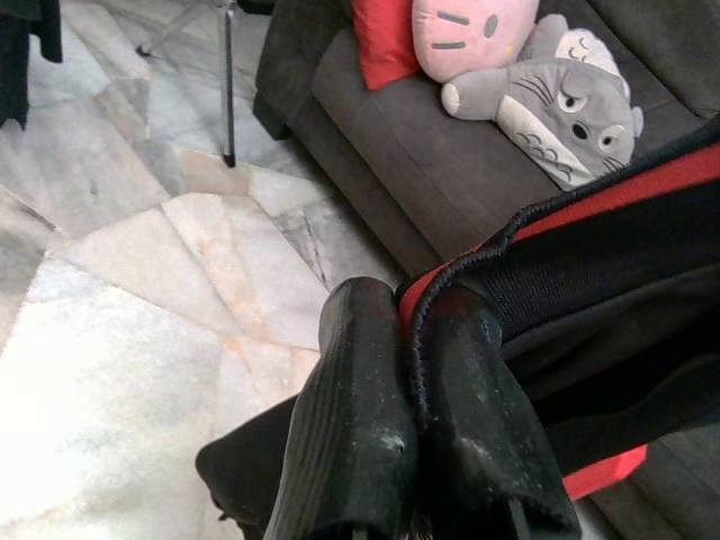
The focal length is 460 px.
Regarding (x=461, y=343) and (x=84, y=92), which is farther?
(x=84, y=92)

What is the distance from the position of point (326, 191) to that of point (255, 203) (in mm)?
239

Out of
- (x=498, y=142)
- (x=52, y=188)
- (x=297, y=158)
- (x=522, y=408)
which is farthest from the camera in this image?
(x=297, y=158)

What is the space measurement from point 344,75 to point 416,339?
1038 millimetres

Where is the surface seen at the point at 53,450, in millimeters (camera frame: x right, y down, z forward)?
(-434, 252, 626)

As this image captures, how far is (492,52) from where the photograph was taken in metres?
0.965

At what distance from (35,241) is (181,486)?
0.478m

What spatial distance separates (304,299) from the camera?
100.2 centimetres

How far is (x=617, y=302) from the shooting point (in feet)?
0.332

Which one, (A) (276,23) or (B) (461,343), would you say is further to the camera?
(A) (276,23)

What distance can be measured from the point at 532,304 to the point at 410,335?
41 mm

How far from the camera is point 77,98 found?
96.0cm

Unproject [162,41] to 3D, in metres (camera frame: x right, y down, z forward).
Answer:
(-0.525, -0.595, 1.165)

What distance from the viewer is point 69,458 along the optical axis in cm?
63.1

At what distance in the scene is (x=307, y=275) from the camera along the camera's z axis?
3.431ft

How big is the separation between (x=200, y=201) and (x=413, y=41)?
0.562m

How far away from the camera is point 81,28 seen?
108.0 centimetres

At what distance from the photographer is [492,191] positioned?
3.188 ft

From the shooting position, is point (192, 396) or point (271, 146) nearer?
point (192, 396)

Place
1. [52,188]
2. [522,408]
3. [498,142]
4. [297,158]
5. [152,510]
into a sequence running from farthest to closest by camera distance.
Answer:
[297,158], [498,142], [52,188], [152,510], [522,408]

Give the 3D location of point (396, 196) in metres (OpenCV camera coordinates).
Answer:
(0.075, -0.173, 1.063)

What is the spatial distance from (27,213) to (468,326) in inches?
36.88

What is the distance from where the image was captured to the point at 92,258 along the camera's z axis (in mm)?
798
